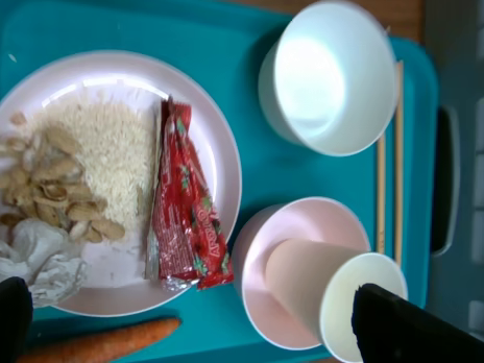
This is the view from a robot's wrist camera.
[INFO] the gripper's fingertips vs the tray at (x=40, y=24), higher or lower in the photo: lower
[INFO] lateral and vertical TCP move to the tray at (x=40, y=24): 4.2 inches to the left, then 2.5 inches up
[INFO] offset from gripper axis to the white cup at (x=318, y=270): 3.4 inches to the right, then 3.5 inches down
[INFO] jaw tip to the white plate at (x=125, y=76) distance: 7.6 inches
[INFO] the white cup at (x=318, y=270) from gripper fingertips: 6.6 inches
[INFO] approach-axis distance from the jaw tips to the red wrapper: 5.0 inches
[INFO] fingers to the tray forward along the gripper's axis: 7.4 inches
